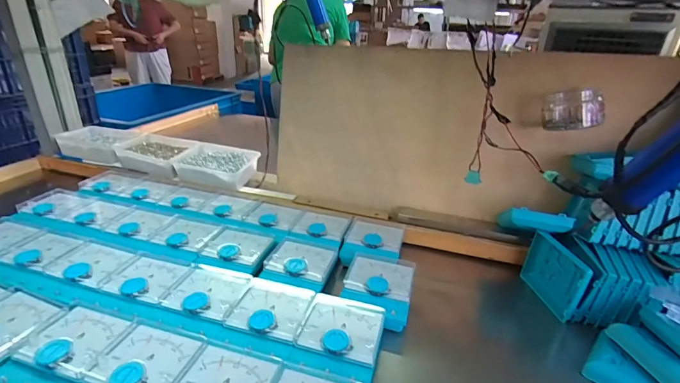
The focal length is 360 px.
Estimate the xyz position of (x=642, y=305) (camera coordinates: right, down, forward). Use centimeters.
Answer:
(40.6, 15.2, 47.8)

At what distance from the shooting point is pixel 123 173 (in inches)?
32.96

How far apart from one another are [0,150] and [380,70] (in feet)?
3.25

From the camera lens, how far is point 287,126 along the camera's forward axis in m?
0.75

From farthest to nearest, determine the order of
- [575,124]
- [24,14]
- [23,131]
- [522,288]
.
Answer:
1. [23,131]
2. [24,14]
3. [522,288]
4. [575,124]

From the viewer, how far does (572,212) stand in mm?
557

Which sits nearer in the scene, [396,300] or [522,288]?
[396,300]

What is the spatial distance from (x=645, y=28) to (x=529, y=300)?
2326 millimetres

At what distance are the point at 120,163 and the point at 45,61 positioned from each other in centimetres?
29.9

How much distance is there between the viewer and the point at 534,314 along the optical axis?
0.60 metres

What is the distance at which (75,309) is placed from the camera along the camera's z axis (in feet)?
1.51

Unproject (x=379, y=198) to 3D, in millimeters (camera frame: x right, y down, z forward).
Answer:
(80, 14, 720)

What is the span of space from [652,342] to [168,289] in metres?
0.63

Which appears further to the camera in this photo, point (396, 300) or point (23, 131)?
point (23, 131)

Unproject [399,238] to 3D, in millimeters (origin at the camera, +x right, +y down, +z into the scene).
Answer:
(105, 84, 634)

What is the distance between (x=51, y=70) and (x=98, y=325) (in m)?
0.75

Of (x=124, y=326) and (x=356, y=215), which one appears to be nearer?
(x=124, y=326)

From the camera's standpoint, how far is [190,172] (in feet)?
2.57

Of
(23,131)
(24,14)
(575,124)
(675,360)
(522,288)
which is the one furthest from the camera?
(23,131)

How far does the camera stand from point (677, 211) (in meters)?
0.50

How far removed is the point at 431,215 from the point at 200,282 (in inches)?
17.01

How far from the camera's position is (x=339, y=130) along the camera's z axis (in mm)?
722

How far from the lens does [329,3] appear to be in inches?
68.62
